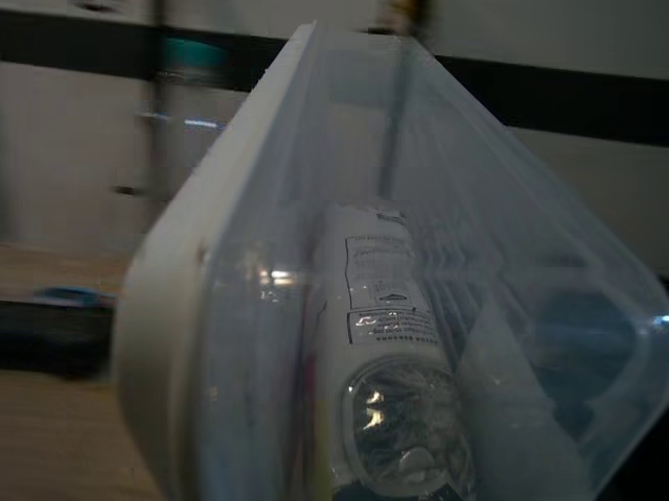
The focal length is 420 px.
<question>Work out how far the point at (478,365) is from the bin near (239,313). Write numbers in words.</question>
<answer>Nine centimetres</answer>
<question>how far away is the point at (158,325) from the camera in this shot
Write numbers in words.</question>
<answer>Eight centimetres</answer>
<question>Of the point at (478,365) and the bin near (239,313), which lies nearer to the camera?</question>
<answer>The bin near (239,313)</answer>
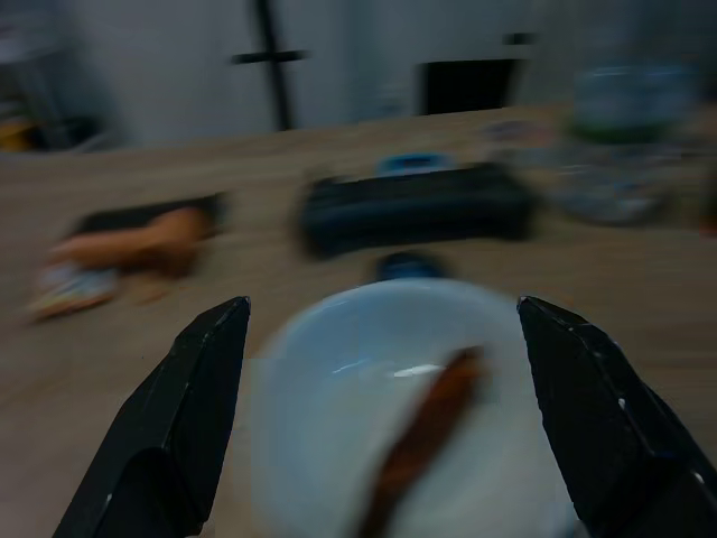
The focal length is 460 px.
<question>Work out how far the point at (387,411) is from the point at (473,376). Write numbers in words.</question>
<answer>Five centimetres</answer>
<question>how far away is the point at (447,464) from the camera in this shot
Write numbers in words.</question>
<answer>Twenty-two centimetres</answer>
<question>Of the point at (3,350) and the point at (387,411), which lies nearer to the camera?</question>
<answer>The point at (387,411)</answer>
